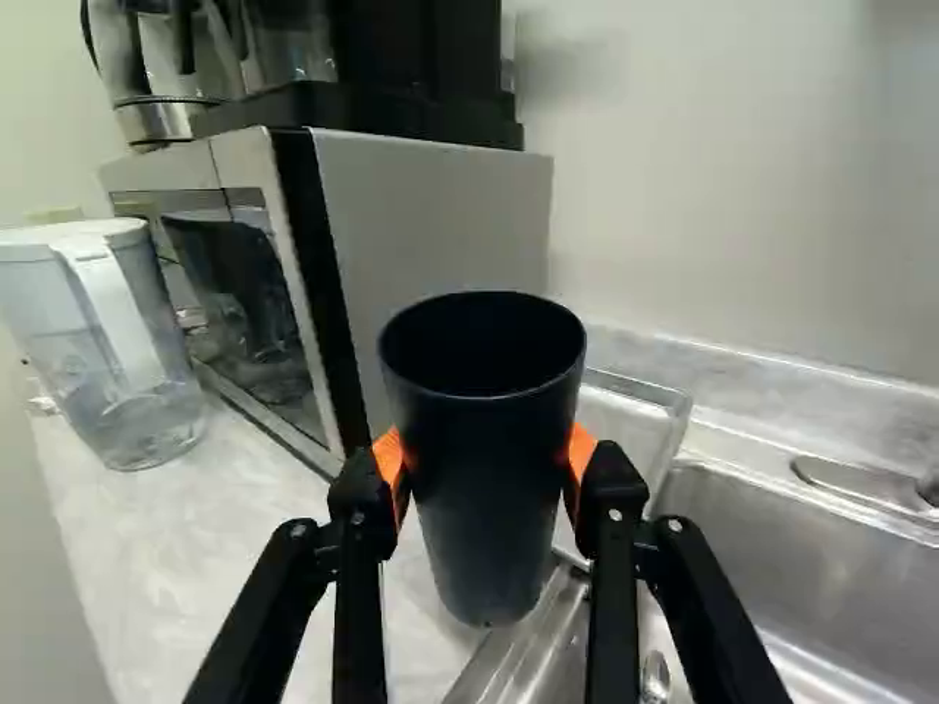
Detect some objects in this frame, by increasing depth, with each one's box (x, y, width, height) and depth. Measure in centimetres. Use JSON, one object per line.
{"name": "silver microwave", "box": [100, 126, 453, 349], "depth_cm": 24.0}
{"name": "black coffee maker", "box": [82, 0, 442, 150], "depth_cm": 31.3}
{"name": "stainless steel sink", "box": [445, 427, 494, 277], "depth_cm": 35.3}
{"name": "clear plastic tray", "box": [553, 368, 140, 201], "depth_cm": 47.1}

